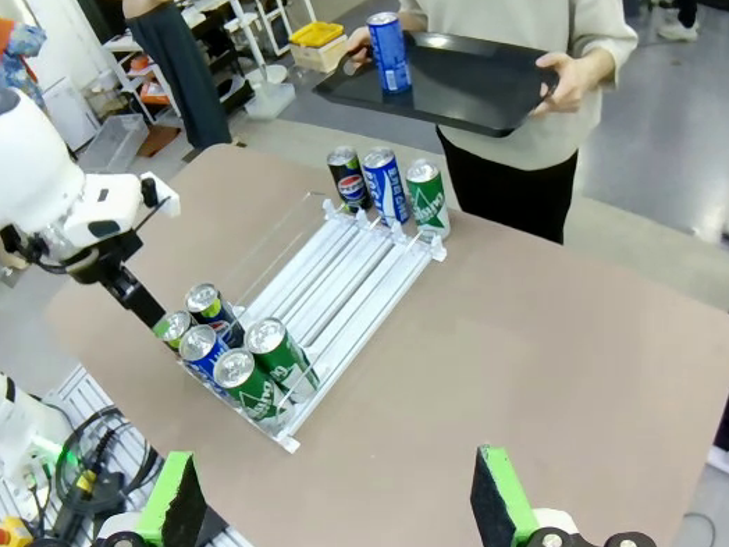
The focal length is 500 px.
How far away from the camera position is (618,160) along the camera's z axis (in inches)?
83.17

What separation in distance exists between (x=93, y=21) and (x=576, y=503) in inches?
177.30

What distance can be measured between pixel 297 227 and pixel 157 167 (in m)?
2.38

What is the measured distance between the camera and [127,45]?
9.109ft

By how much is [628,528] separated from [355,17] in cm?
410.5

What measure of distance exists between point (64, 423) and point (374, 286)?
72.3cm

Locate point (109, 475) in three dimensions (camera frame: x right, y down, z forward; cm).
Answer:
(-48.1, 37.7, 81.1)

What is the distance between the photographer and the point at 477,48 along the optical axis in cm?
74.7

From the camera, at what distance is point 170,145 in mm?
3046

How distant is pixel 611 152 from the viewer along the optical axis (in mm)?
2156

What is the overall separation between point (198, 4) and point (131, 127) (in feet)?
2.99

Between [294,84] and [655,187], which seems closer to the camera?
[655,187]

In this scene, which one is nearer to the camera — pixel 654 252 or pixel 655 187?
pixel 654 252

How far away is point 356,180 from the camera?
2.714 feet

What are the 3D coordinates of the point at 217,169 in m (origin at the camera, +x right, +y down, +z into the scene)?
(-0.335, -0.242, 1.110)

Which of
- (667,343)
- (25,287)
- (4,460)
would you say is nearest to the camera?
(667,343)

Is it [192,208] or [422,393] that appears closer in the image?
[422,393]

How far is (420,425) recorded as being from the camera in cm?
60.6

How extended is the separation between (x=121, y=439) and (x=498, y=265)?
2.518 feet

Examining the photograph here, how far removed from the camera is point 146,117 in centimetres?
315.2

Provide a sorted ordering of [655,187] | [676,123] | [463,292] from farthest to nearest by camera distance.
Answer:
[676,123] → [655,187] → [463,292]

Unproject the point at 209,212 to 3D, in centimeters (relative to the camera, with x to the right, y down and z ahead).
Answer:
(-32.2, -12.9, 101.0)

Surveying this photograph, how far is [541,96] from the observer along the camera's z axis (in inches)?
25.16
